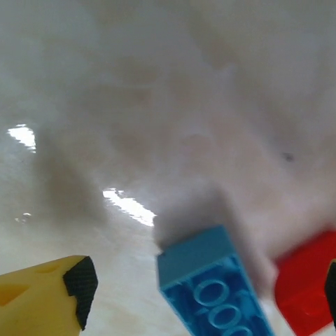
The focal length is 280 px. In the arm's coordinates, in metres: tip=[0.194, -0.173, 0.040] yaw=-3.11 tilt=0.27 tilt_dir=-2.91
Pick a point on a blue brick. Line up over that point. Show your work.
Blue brick: pixel (211, 297)
Going straight down, the gripper lands at: (202, 250)
Error right in the picture ≈ 0.004 m
Error up in the picture ≈ -0.024 m
Picture right, in the arm's axes = (cos(yaw), sin(yaw)) = (cos(-3.11), sin(-3.11)) = (-1.000, -0.032)
Picture up, in the arm's axes = (-sin(yaw), cos(yaw)) = (0.032, -1.000)
Move = error right × picture right + error up × picture up = 0.004 × (-1.000, -0.032) + (-0.024) × (0.032, -1.000) = (-0.005, 0.024) m
New position = tip + move = (0.194, -0.173) + (-0.005, 0.024) = (0.189, -0.149) m
Length of the move = √((-0.005)² + 0.024²) = 0.025 m
Lined up already (within 0.02 m)? 0.025 ≥ 0.02, so no
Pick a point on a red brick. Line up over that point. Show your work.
Red brick: pixel (317, 269)
Going straight down, the gripper lands at: (202, 250)
Error right in the picture ≈ 0.054 m
Error up in the picture ≈ -0.022 m
Picture right, in the arm's axes = (cos(yaw), sin(yaw)) = (cos(-3.11), sin(-3.11)) = (-1.000, -0.032)
Picture up, in the arm's axes = (-sin(yaw), cos(yaw)) = (0.032, -1.000)
Move = error right × picture right + error up × picture up = 0.054 × (-1.000, -0.032) + (-0.022) × (0.032, -1.000) = (-0.055, 0.020) m
New position = tip + move = (0.194, -0.173) + (-0.055, 0.020) = (0.139, -0.153) m
Length of the move = √((-0.055)² + 0.020²) = 0.059 m
Lined up already (within 0.02 m)? 0.059 ≥ 0.02, so no
